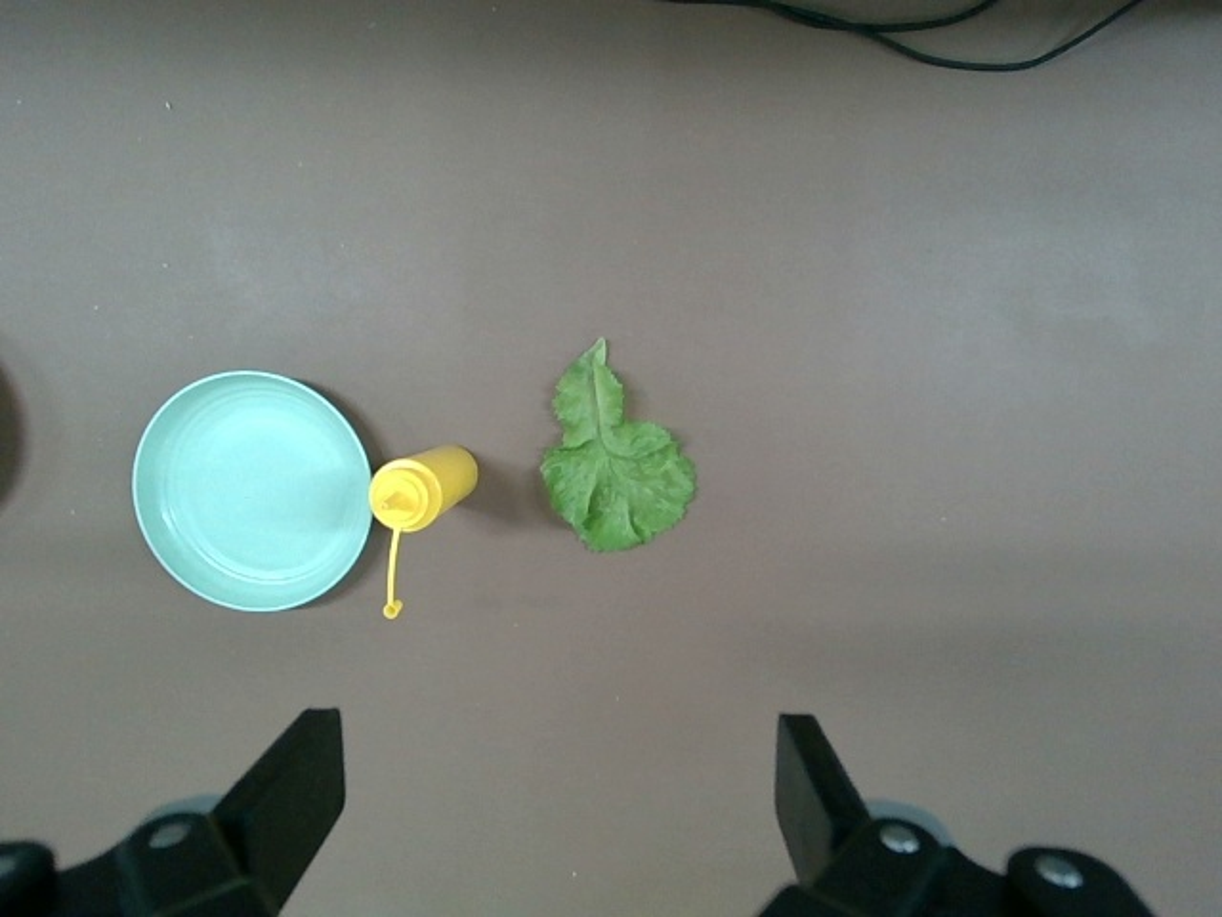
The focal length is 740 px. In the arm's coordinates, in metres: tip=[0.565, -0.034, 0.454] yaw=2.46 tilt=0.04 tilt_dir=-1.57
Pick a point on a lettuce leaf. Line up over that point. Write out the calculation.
Lettuce leaf: pixel (617, 476)
Spot straight below the gripper: (611, 488)
Error right in the picture: about 0.006 m
Error up in the picture: about 0.010 m
Picture right, in the arm's axes = (cos(yaw), sin(yaw)) = (cos(2.46), sin(2.46)) = (-0.777, 0.630)
Picture up, in the arm's axes = (-sin(yaw), cos(yaw)) = (-0.630, -0.777)
Move = error right * picture right + error up * picture up = 0.006 * (-0.777, 0.630) + 0.010 * (-0.630, -0.777) = (-0.011, -0.004) m
New position = tip + move = (0.565, -0.034) + (-0.011, -0.004) = (0.554, -0.038) m
Length of the move = sqrt((-0.011)^2 + (-0.004)^2) = 0.012 m
Lined up to begin with (within 0.02 m)? 0.012 < 0.02, so yes
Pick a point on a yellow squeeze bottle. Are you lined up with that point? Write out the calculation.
Yellow squeeze bottle: pixel (413, 488)
Spot straight below the gripper: (611, 488)
Error right in the picture: about -0.121 m
Error up in the picture: about 0.019 m
Picture right, in the arm's axes = (cos(yaw), sin(yaw)) = (cos(2.46), sin(2.46)) = (-0.777, 0.630)
Picture up, in the arm's axes = (-sin(yaw), cos(yaw)) = (-0.630, -0.777)
Move = error right * picture right + error up * picture up = -0.121 * (-0.777, 0.630) + 0.019 * (-0.630, -0.777) = (0.082, -0.091) m
New position = tip + move = (0.565, -0.034) + (0.082, -0.091) = (0.647, -0.125) m
Length of the move = sqrt(0.082^2 + (-0.091)^2) = 0.122 m
Lined up (within 0.02 m)? 0.122 >= 0.02, so no
